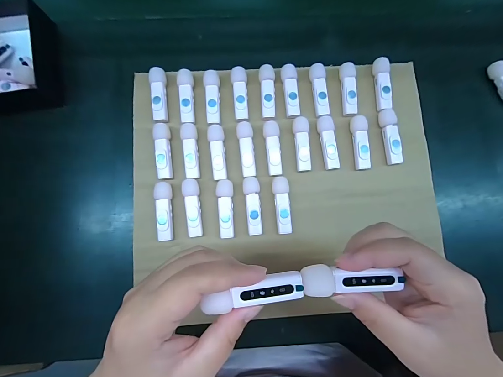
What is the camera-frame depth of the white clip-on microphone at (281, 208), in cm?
29.6
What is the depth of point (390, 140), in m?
0.302
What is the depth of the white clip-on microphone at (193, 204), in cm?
29.2
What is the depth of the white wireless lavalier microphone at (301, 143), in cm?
30.5
